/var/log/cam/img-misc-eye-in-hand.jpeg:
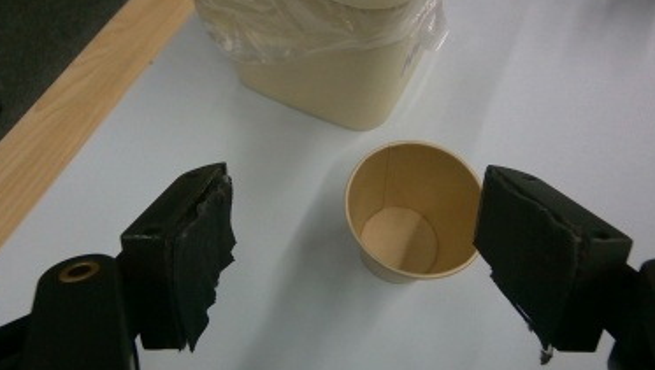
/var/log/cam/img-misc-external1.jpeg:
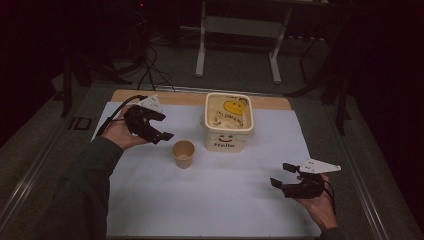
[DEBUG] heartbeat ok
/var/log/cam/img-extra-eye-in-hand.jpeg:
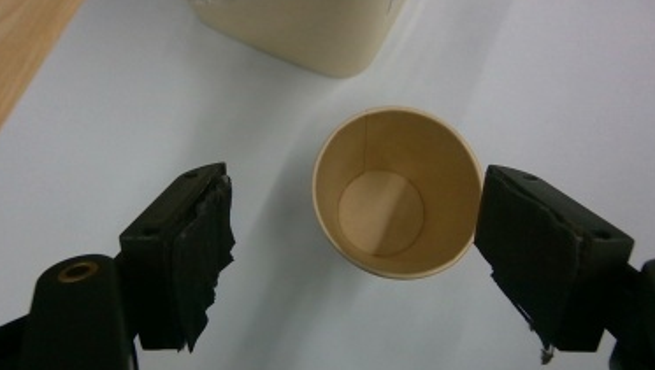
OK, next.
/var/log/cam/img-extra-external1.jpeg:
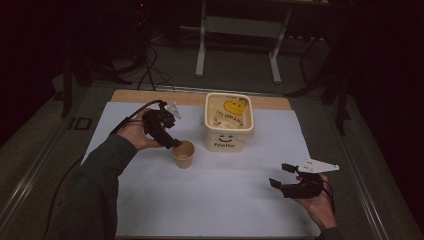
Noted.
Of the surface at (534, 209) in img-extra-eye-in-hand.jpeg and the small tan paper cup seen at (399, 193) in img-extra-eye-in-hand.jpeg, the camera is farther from the small tan paper cup seen at (399, 193) in img-extra-eye-in-hand.jpeg.
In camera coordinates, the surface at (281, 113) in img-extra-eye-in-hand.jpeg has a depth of 258 mm.
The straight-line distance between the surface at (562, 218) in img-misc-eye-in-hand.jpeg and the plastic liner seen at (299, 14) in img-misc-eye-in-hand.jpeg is 175 mm.
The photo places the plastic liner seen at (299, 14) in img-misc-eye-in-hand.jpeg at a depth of 204 mm.
